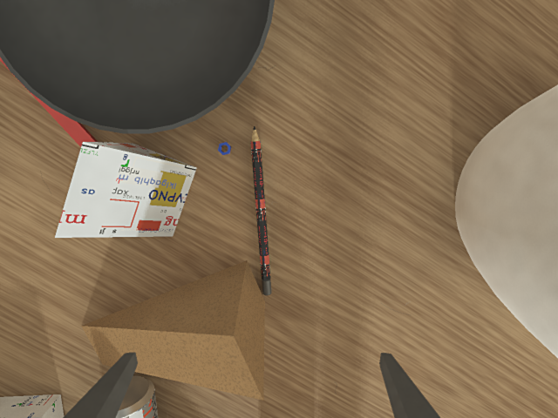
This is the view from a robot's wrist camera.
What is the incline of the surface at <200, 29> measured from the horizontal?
4°
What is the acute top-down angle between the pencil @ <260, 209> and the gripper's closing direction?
86°
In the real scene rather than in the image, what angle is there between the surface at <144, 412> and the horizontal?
61°
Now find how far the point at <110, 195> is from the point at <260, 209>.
4.5 in
